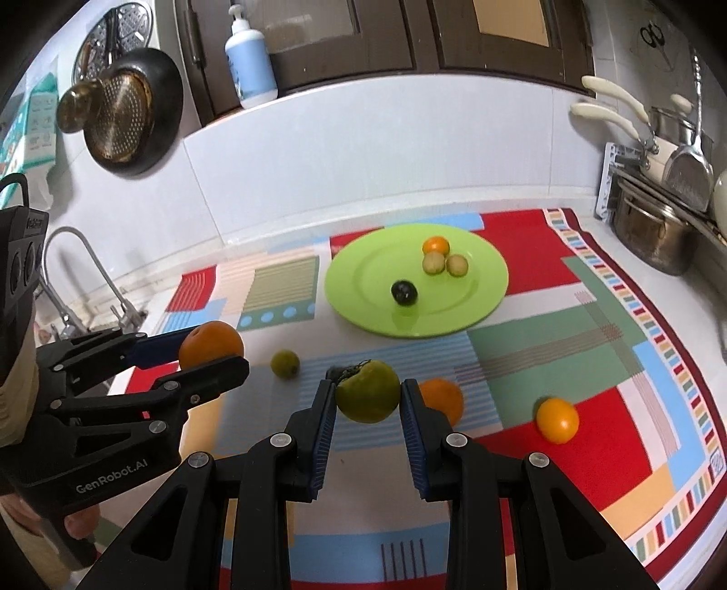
How far does the surface at (209, 307) lie from the point of view of this shot?
1: 20.3 cm
2: 67.5 cm
3: 123.2 cm
4: 37.0 cm
4: 37.0 cm
what is distance of the surface at (507, 467) to the camera
1: 15.0 cm
2: 22.8 cm
3: 9.9 cm
4: 6.5 cm
4: 6.5 cm
Between the surface at (300, 374) and the surface at (355, 71), which is at greater depth?
1: the surface at (355, 71)
2: the surface at (300, 374)
1: the surface at (355, 71)
